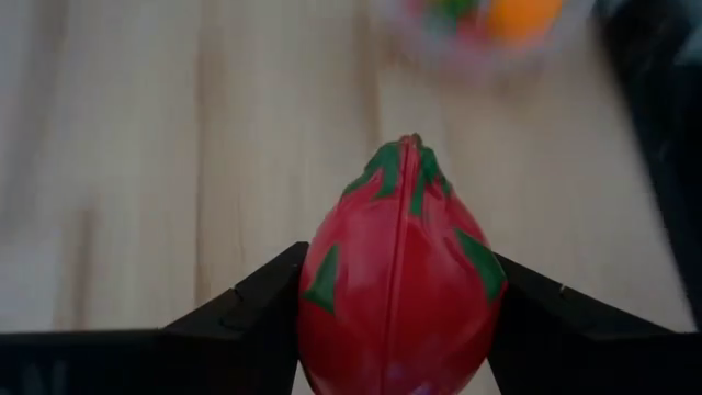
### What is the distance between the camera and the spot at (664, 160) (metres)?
0.270 m

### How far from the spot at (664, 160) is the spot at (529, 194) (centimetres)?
11.2 cm

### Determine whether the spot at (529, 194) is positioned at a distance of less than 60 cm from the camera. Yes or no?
yes

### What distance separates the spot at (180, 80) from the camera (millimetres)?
279 mm

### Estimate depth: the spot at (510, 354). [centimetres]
7.9 cm

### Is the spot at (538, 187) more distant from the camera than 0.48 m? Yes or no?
no

